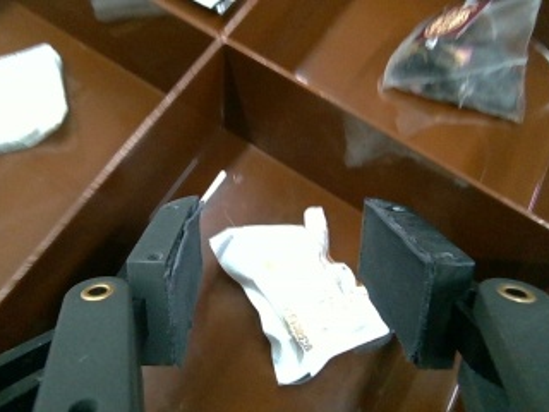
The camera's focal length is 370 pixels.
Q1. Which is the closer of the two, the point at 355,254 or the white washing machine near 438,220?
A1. I don't see a white washing machine.

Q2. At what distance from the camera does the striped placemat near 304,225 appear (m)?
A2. No striped placemat in view, so I can't say.

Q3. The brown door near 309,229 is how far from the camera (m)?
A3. I can't spot any brown door.

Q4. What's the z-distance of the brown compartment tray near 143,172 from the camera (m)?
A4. 0.105 meters

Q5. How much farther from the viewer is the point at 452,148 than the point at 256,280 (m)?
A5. 0.042 meters

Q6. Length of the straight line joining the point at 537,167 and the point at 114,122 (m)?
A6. 0.174 meters

